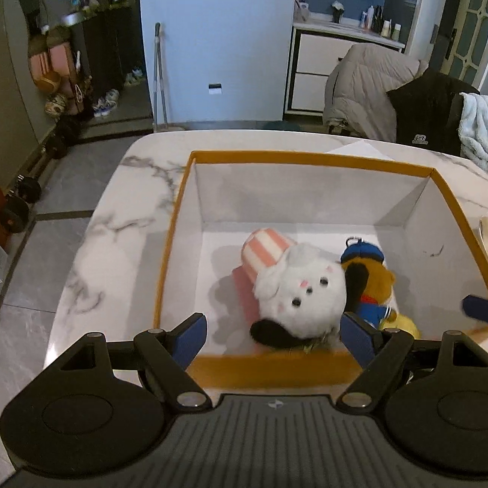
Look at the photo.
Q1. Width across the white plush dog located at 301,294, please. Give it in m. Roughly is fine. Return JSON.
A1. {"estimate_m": 0.07}

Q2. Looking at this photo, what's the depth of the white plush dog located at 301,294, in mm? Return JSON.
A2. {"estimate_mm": 205}

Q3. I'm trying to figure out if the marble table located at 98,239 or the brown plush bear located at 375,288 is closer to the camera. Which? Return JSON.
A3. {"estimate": "brown plush bear"}

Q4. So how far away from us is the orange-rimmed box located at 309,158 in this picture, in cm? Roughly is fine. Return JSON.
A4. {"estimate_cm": 27}

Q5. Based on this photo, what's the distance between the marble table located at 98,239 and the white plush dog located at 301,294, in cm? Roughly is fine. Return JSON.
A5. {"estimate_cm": 27}

